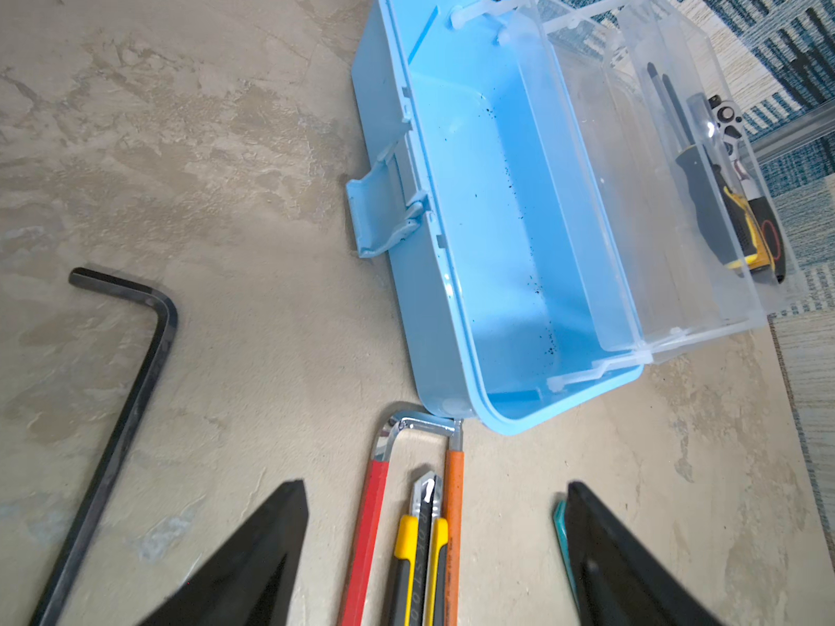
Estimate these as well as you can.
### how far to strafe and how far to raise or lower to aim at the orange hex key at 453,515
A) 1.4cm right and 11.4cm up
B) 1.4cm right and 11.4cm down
B

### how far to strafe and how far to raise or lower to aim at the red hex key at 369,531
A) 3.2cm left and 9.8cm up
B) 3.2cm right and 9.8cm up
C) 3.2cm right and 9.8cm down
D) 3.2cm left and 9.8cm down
D

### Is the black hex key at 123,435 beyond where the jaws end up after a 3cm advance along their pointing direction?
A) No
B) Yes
B

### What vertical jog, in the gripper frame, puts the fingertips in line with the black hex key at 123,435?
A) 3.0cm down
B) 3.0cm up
A

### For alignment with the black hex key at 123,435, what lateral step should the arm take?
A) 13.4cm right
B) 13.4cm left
B

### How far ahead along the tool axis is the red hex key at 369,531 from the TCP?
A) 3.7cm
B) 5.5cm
B

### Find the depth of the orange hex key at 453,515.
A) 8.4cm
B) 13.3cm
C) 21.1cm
C

